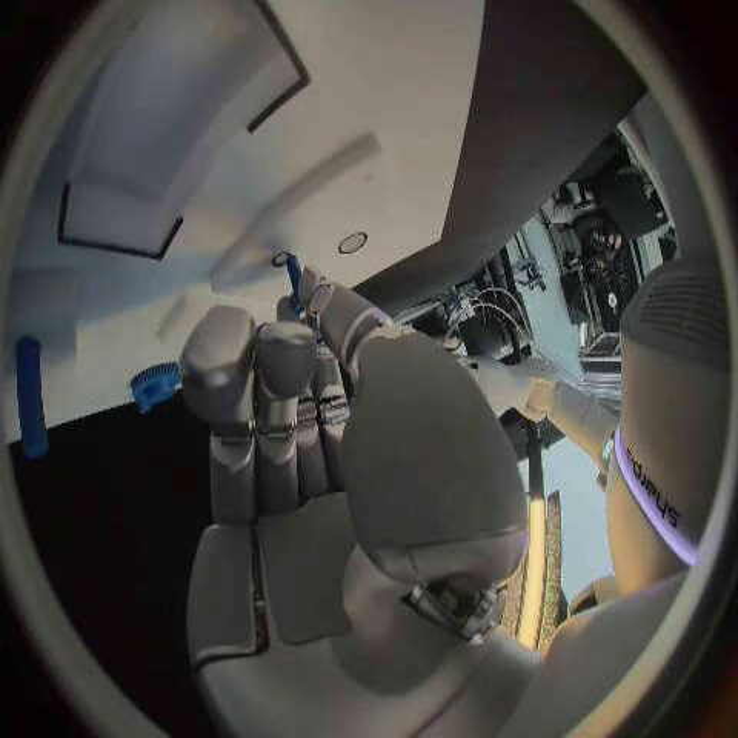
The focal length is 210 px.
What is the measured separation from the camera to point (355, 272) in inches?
7.80

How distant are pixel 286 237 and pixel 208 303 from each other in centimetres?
6.9

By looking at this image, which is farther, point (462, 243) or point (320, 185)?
point (462, 243)

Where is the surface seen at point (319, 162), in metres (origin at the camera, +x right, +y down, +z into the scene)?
(-0.019, -0.069, 0.069)

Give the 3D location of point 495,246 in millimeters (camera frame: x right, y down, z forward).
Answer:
(264, -196, 338)

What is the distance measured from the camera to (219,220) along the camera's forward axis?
2.70 inches

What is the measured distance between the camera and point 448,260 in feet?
1.028

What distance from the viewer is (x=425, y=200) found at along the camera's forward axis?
12.8 centimetres

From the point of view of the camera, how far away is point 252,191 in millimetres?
66

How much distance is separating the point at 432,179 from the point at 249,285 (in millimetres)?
132

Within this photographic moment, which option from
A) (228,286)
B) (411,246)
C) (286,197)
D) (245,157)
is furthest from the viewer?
(411,246)

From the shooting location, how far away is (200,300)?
4.20 inches

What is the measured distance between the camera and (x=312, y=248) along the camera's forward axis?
4.74 inches

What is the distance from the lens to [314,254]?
0.418ft

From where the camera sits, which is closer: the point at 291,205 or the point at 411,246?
the point at 291,205

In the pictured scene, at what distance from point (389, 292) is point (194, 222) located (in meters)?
0.317

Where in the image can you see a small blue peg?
[291,277]

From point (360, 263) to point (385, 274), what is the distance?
79 millimetres
